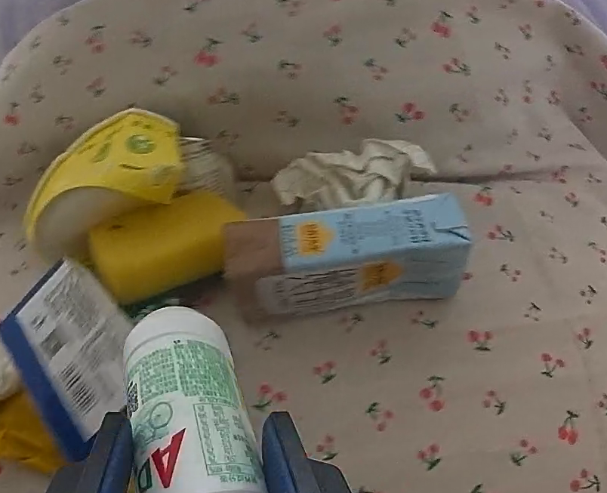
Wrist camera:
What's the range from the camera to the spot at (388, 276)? Approx. 22.7cm
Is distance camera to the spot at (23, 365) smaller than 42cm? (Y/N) Y
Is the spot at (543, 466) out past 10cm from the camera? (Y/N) Y
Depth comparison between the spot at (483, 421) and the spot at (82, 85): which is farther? The spot at (82, 85)
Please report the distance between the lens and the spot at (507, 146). Approx. 30.5cm
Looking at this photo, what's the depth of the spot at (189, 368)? Approx. 11.7cm
